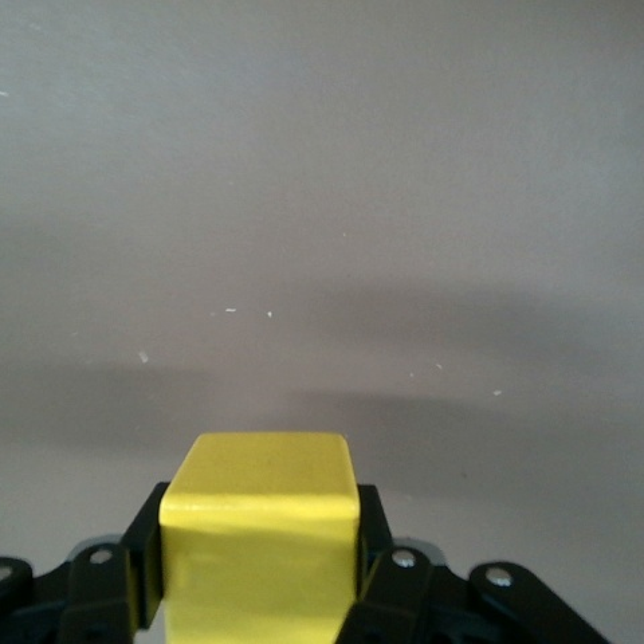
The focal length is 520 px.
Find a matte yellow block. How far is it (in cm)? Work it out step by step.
Location: (260, 509)
Edges: (161, 538), (356, 538)
Size in the image = 356 - 161 = 195 px
Real size ≈ 5.0 cm
Depth = focal length * real size / size in the image = 520 * 5.0 / 195 = 13.3 cm
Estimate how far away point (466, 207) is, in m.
0.26
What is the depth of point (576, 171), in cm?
25.7
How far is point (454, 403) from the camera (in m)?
0.29
